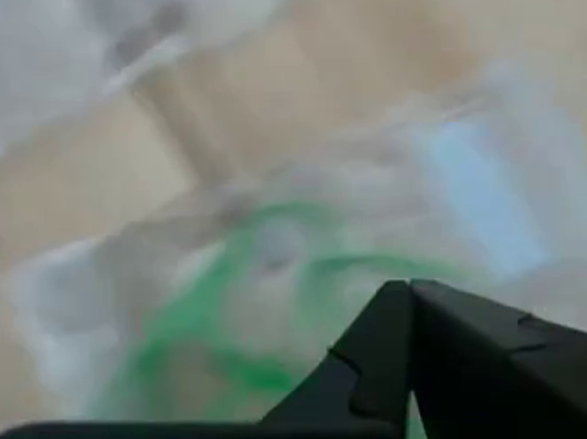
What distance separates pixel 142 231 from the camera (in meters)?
0.151

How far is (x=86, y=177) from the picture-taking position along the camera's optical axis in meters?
0.154

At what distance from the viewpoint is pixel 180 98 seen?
0.156 metres

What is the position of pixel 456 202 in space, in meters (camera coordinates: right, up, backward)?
(0.043, 0.004, -0.149)

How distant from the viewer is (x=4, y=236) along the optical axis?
15.3cm

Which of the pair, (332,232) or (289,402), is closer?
(289,402)

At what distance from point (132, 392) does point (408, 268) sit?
0.247ft

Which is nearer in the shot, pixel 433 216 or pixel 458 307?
pixel 458 307

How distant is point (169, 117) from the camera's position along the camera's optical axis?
0.510 ft

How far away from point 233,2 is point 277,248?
0.069 metres

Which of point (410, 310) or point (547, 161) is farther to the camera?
point (547, 161)

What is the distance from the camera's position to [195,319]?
0.148 metres

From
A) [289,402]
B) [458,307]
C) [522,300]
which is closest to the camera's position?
[289,402]

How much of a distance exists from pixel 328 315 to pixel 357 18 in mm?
82

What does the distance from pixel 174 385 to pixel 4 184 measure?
0.222 feet

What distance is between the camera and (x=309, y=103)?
15.4 cm

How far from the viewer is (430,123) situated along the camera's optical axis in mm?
152

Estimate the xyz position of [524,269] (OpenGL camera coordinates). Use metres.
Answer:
(0.061, -0.013, -0.146)

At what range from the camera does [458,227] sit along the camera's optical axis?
0.485 feet

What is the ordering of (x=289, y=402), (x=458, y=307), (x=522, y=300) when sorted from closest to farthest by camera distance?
(x=289, y=402), (x=458, y=307), (x=522, y=300)

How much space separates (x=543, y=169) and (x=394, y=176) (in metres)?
0.041

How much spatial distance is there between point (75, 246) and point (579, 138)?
0.447ft

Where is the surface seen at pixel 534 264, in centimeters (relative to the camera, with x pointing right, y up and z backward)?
(6.4, -1.2, -14.6)
